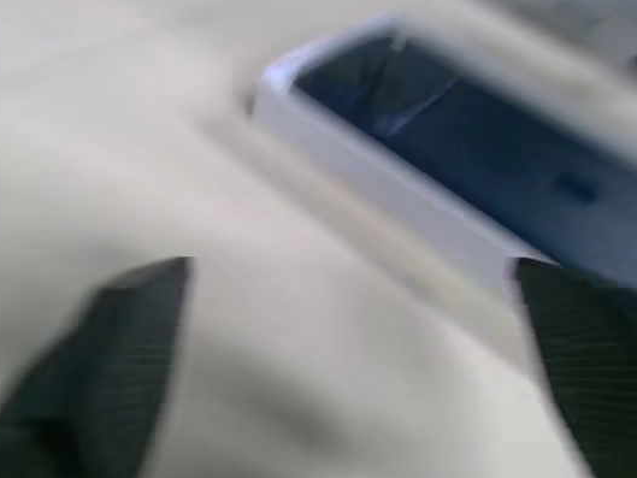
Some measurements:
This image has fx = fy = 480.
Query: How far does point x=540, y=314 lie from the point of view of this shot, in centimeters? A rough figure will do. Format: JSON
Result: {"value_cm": 9}
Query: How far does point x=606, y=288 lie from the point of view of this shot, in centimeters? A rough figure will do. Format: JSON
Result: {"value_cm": 8}
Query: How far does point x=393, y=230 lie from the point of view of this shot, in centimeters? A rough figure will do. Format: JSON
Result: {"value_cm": 17}
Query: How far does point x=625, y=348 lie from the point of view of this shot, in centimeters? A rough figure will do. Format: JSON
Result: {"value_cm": 7}
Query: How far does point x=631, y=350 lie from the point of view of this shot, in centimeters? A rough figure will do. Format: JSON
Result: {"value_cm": 7}
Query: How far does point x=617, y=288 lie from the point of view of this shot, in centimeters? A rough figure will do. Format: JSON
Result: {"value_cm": 8}
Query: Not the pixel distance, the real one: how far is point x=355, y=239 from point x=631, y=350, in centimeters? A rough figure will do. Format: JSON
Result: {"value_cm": 11}
